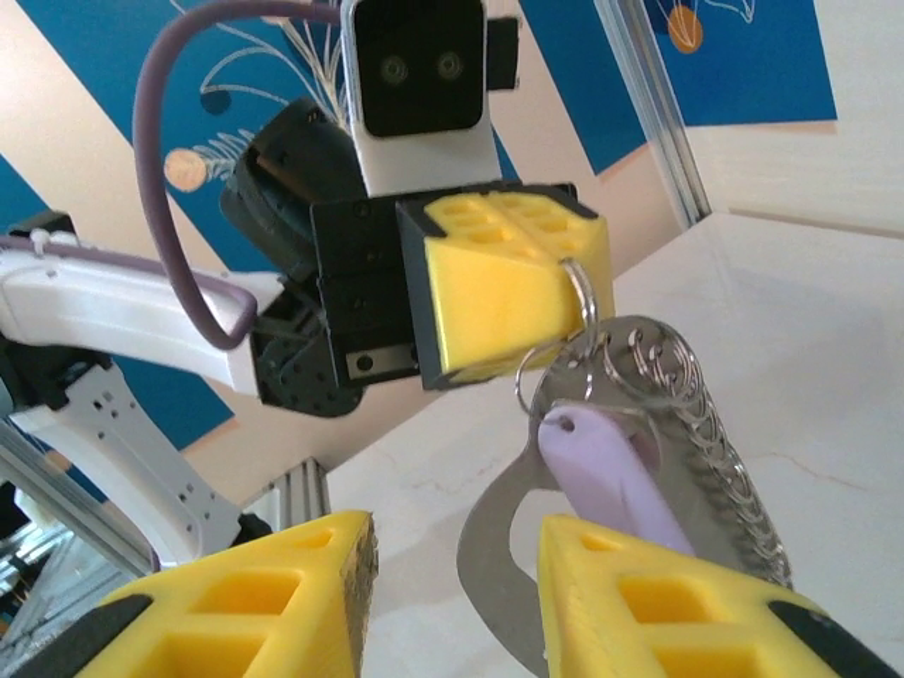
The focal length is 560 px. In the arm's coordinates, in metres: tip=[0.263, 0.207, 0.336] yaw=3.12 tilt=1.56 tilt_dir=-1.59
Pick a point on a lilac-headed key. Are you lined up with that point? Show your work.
Lilac-headed key: pixel (608, 459)
Spot straight below the gripper: below the image
Offset right in the image: about 0.027 m
Offset up in the image: about 0.023 m
Image right, in the arm's axes = (cos(yaw), sin(yaw)) = (cos(3.12), sin(3.12)) = (-1.000, 0.022)
Image up, in the arm's axes = (-sin(yaw), cos(yaw)) = (-0.022, -1.000)
Move = offset right * image right + offset up * image up = 0.027 * (-1.000, 0.022) + 0.023 * (-0.022, -1.000) = (-0.028, -0.022) m
Target = tip + move = (0.263, 0.207) + (-0.028, -0.022) = (0.235, 0.185) m
Distance to move = sqrt((-0.028)^2 + (-0.022)^2) = 0.036 m
Lined up (within 0.02 m)? 0.036 >= 0.02, so no
